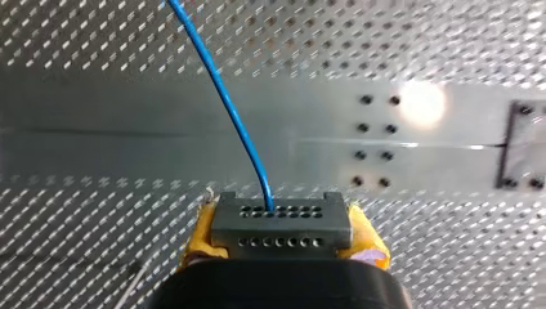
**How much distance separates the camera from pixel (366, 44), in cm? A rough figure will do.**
40 centimeters

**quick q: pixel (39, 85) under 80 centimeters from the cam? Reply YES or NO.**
YES

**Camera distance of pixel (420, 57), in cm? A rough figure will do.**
41 centimeters

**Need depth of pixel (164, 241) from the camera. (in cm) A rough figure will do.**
45 centimeters

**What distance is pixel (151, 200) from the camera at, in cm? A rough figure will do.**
44 centimeters

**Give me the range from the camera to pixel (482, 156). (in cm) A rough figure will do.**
43 centimeters

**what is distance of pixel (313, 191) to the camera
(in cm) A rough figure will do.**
44 centimeters

